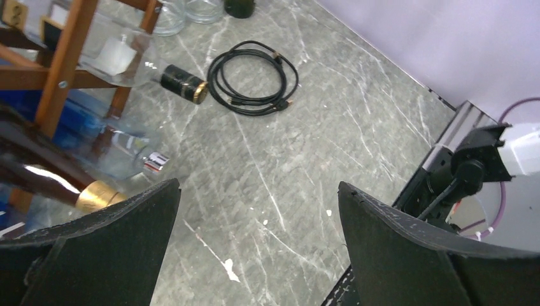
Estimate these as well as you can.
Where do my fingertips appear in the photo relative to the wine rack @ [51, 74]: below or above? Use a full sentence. The fingertips appear below the wine rack @ [51, 74] in the photo.
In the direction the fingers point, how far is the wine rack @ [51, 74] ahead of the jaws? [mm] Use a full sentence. Along the gripper's pointing direction, the wine rack lies ahead of the fingertips by 143 mm.
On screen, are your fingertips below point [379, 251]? No.
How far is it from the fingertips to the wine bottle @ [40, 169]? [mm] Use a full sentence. The wine bottle @ [40, 169] is located 211 mm from the end effector's fingertips.
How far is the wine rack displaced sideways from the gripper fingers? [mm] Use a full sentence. I need to move sideways to line up with the wine rack, and the move is 206 mm left.
